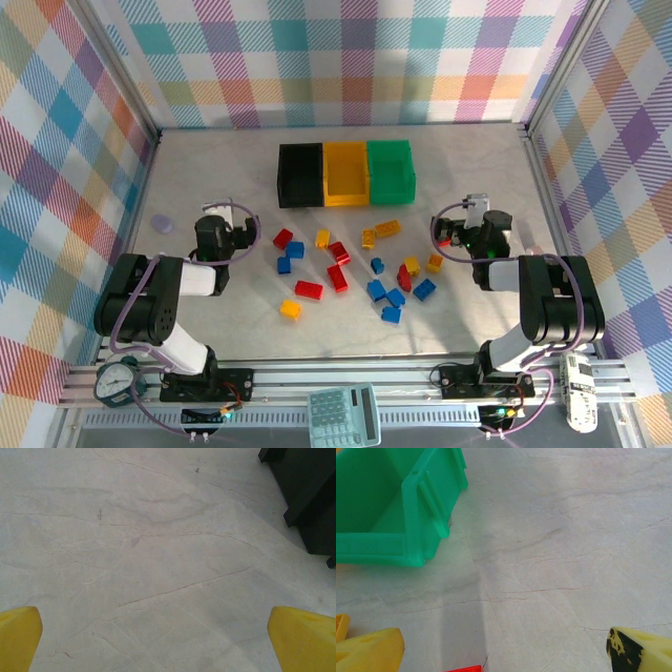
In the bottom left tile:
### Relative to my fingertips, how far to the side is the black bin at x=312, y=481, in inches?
Right by 4.7 inches.

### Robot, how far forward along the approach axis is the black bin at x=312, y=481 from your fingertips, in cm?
Around 9.9 centimeters.

